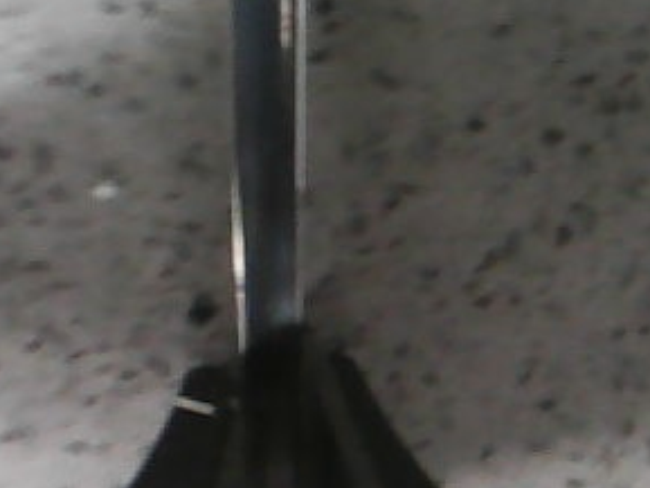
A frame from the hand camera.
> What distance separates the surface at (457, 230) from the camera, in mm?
125 mm
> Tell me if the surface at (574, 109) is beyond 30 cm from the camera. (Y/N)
N
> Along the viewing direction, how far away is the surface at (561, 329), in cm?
13.1 cm
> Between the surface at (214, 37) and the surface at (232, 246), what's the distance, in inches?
0.9 in
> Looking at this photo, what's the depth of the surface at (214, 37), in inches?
4.5 in
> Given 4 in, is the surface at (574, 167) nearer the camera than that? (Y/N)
N
